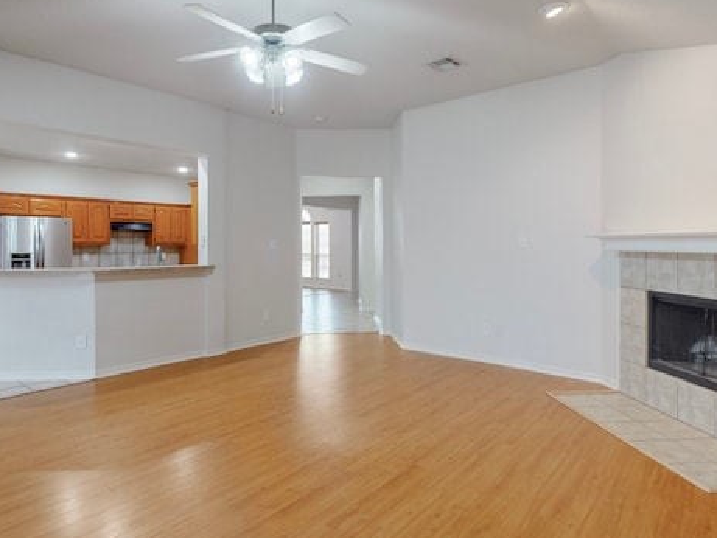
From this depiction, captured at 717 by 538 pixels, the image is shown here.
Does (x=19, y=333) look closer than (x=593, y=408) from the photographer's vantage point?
No

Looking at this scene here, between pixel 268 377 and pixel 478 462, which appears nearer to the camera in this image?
pixel 478 462

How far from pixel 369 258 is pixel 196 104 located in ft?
14.8

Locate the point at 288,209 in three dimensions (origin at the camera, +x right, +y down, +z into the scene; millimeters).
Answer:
(-892, -798, 6224)

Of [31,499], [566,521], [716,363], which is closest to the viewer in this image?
[566,521]

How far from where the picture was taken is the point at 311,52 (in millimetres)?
2694

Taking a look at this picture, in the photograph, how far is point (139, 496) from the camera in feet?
8.18

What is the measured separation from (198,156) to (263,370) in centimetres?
247

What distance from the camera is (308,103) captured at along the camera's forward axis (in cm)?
512

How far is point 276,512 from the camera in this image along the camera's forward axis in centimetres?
229

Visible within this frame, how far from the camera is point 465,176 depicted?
193 inches

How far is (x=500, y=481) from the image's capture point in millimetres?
2447

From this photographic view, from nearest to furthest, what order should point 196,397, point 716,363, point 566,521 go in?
point 566,521
point 716,363
point 196,397

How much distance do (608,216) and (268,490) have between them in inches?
129

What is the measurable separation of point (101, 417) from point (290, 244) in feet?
10.3

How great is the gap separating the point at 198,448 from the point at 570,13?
361cm

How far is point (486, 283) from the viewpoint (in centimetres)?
479

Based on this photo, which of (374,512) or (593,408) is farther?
(593,408)

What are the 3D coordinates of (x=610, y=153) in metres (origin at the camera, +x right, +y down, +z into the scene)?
(2.14, -0.98, 3.70)

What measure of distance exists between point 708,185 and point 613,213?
0.85m

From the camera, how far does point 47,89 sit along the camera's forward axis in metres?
4.19

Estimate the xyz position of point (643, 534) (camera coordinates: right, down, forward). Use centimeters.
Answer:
(124, 115, 196)

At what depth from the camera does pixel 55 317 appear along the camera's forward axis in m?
4.66
